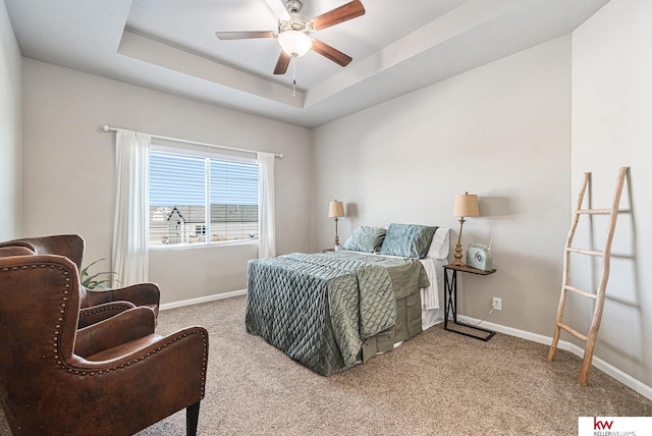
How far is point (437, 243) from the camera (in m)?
3.17
